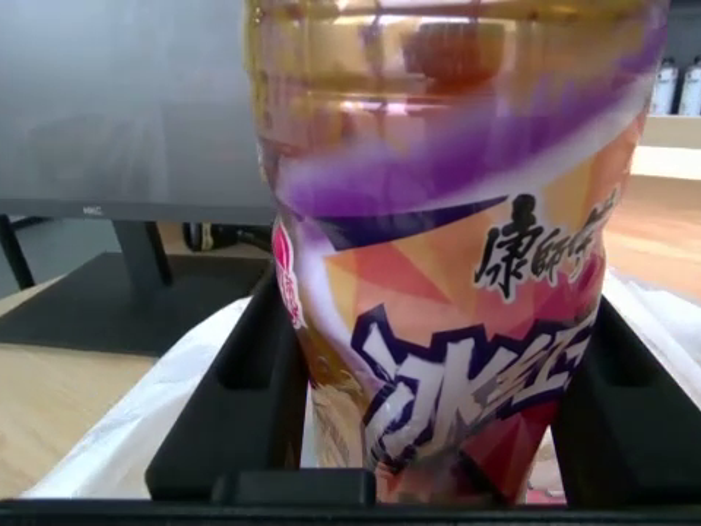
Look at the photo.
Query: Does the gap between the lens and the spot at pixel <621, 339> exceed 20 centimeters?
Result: no
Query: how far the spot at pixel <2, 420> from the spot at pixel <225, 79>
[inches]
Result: About 12.1 inches apart.
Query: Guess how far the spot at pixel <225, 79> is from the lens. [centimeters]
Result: Maybe 38.9 centimeters.
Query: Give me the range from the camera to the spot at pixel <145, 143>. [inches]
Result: It's about 16.7 inches away.
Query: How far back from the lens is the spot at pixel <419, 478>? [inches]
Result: About 3.4 inches from the camera.
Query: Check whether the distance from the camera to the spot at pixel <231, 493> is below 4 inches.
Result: yes
